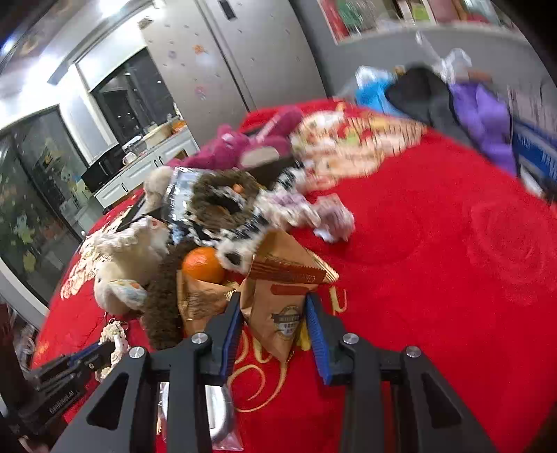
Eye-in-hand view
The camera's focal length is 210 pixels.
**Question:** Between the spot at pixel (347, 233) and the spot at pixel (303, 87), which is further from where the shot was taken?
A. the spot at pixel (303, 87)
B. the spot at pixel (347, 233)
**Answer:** A.

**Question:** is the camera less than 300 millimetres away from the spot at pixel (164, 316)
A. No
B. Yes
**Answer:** B.

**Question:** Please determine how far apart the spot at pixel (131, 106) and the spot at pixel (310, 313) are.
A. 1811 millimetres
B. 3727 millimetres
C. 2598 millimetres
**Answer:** C.

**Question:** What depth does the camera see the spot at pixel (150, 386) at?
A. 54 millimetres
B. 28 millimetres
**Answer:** A.

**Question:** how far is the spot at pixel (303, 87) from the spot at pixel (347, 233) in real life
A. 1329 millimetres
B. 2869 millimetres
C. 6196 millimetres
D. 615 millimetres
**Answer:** A.

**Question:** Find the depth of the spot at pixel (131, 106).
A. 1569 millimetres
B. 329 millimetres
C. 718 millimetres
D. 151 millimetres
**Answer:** A.

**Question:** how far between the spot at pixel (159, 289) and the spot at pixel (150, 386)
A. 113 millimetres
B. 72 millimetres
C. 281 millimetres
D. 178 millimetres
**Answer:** A.

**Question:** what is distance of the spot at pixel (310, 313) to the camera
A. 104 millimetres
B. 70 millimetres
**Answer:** A.

